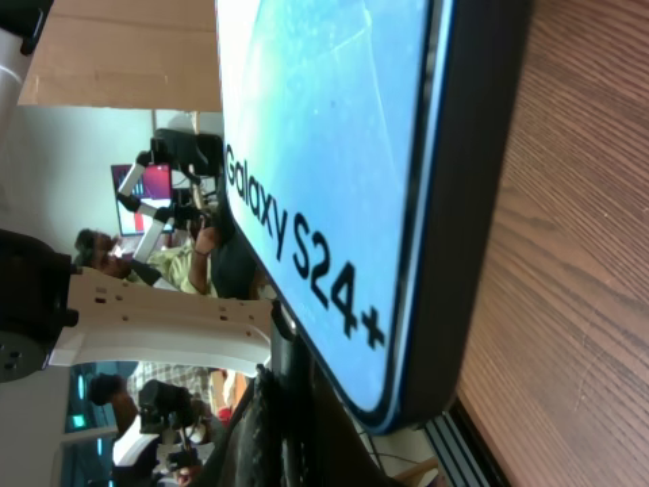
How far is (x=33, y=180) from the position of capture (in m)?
3.32

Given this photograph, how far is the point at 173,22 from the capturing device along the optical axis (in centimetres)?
75.2

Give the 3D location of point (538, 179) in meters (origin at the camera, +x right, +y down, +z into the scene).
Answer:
(0.156, -0.047, 0.326)

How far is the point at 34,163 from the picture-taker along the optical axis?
129.41 inches

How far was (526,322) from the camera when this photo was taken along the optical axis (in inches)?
13.61

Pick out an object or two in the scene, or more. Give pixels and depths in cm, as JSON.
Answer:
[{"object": "connector", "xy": [280, 392], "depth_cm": 8.4}, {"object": "phone", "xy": [335, 190], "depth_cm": 4.7}]

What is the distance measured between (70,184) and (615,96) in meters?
3.84

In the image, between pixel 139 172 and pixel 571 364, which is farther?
pixel 139 172

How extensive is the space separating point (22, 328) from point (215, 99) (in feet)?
2.05

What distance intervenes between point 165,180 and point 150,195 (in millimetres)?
119

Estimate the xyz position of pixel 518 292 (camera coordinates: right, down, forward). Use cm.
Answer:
(15.2, 3.9, 35.1)

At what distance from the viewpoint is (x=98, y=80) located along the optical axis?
0.74 metres

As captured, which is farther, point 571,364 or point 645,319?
point 571,364

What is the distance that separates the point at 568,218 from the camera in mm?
305

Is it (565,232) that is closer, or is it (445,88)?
(445,88)

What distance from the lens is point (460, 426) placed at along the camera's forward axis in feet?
1.36

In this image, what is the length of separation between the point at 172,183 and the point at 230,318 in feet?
7.51

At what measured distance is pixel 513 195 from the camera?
0.35 meters
